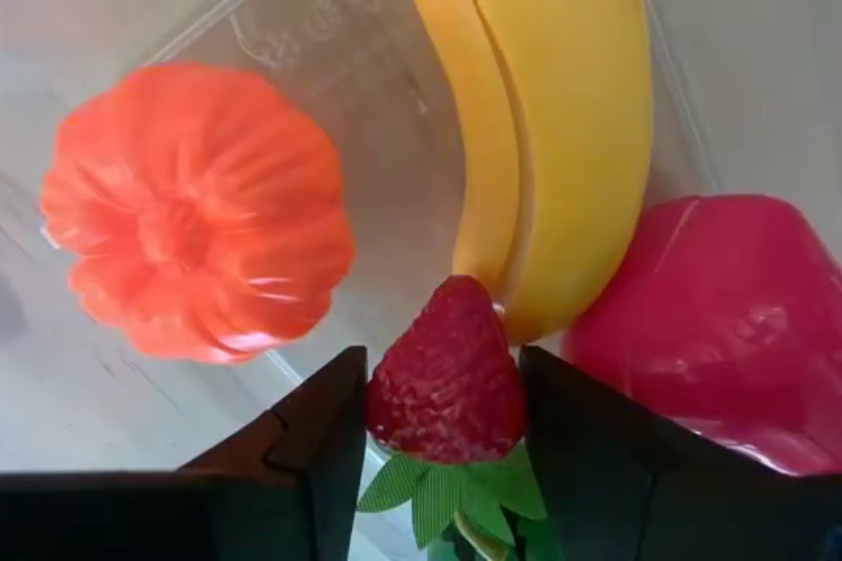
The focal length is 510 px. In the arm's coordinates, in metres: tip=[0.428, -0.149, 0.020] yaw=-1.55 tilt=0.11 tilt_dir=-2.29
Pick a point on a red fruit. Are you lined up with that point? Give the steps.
Red fruit: pixel (736, 337)
Spot straight below the gripper: (453, 373)
Offset right in the picture ~ 0.042 m
Offset up in the picture ~ 0.021 m
Picture right, in the arm's axes = (cos(yaw), sin(yaw)) = (cos(-1.55), sin(-1.55)) = (0.021, -1.000)
Picture up, in the arm's axes = (-sin(yaw), cos(yaw)) = (1.000, 0.021)
Move = offset right * picture right + offset up * picture up = 0.042 * (0.021, -1.000) + 0.021 * (1.000, 0.021) = (0.022, -0.042) m
Goal = tip + move = (0.428, -0.149) + (0.022, -0.042) = (0.450, -0.191) m
Distance to move = sqrt(0.022**2 + (-0.042)**2) = 0.047 m
Lined up (within 0.02 m)? 0.047 >= 0.02, so no
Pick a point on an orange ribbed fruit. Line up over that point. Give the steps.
Orange ribbed fruit: pixel (192, 211)
Spot straight below the gripper: (453, 373)
Offset right in the picture ~ -0.043 m
Offset up in the picture ~ 0.041 m
Picture right, in the arm's axes = (cos(yaw), sin(yaw)) = (cos(-1.55), sin(-1.55)) = (0.021, -1.000)
Picture up, in the arm's axes = (-sin(yaw), cos(yaw)) = (1.000, 0.021)
Move = offset right * picture right + offset up * picture up = -0.043 * (0.021, -1.000) + 0.041 * (1.000, 0.021) = (0.040, 0.044) m
Goal = tip + move = (0.428, -0.149) + (0.040, 0.044) = (0.468, -0.105) m
Distance to move = sqrt(0.040**2 + 0.044**2) = 0.059 m
Already lined up (within 0.02 m)? 0.059 >= 0.02, so no
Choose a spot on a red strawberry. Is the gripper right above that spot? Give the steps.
Red strawberry: pixel (446, 388)
Spot straight below the gripper: (453, 373)
Offset right in the picture ~ -0.005 m
Offset up in the picture ~ 0.013 m, ignoring height (the point only appears below the landing spot because of the viewpoint)
Picture right, in the arm's axes = (cos(yaw), sin(yaw)) = (cos(-1.55), sin(-1.55)) = (0.021, -1.000)
Picture up, in the arm's axes = (-sin(yaw), cos(yaw)) = (1.000, 0.021)
Move = offset right * picture right + offset up * picture up = -0.005 * (0.021, -1.000) + 0.013 * (1.000, 0.021) = (0.013, 0.005) m
Goal = tip + move = (0.428, -0.149) + (0.013, 0.005) = (0.441, -0.144) m
Distance to move = sqrt(0.013**2 + 0.005**2) = 0.014 m
Lined up (within 0.02 m)? 0.014 < 0.02, so yes
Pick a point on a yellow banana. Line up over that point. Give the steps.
Yellow banana: pixel (558, 141)
Spot straight below the gripper: (453, 373)
Offset right in the picture ~ 0.011 m
Offset up in the picture ~ 0.051 m
Picture right, in the arm's axes = (cos(yaw), sin(yaw)) = (cos(-1.55), sin(-1.55)) = (0.021, -1.000)
Picture up, in the arm's axes = (-sin(yaw), cos(yaw)) = (1.000, 0.021)
Move = offset right * picture right + offset up * picture up = 0.011 * (0.021, -1.000) + 0.051 * (1.000, 0.021) = (0.051, -0.010) m
Goal = tip + move = (0.428, -0.149) + (0.051, -0.010) = (0.479, -0.159) m
Distance to move = sqrt(0.051**2 + (-0.010)**2) = 0.052 m
Already lined up (within 0.02 m)? 0.052 >= 0.02, so no
